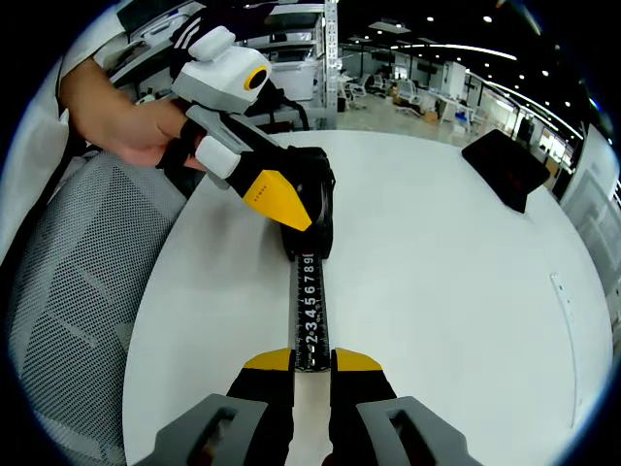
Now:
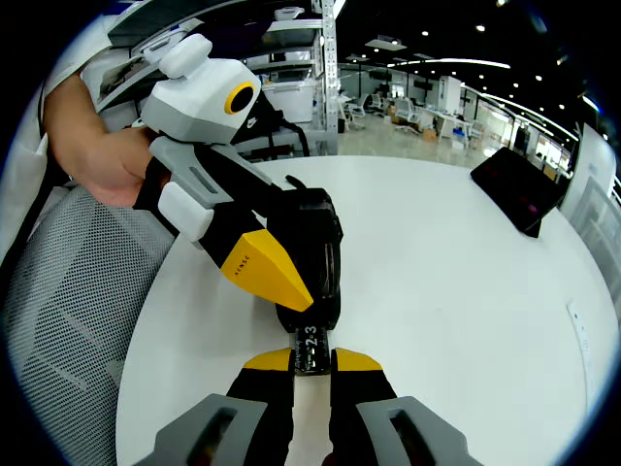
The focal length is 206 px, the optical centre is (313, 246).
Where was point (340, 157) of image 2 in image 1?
[338, 132]
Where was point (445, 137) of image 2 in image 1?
[447, 120]
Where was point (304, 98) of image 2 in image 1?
[304, 77]
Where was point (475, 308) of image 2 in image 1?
[457, 260]
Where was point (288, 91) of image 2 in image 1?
[289, 71]
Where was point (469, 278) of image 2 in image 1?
[451, 235]
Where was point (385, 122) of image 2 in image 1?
[386, 103]
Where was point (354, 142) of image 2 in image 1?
[354, 121]
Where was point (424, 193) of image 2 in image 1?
[415, 165]
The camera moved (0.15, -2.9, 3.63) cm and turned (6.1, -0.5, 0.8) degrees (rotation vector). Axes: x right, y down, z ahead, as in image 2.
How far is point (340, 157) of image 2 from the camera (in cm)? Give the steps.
Same point in image 1: (338, 132)
Lens distortion: too large to triangulate
Depth by eye: about 43.3 cm
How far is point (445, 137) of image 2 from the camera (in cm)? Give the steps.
Same point in image 1: (447, 120)
Lens distortion: too large to triangulate
Depth by eye: about 311.8 cm
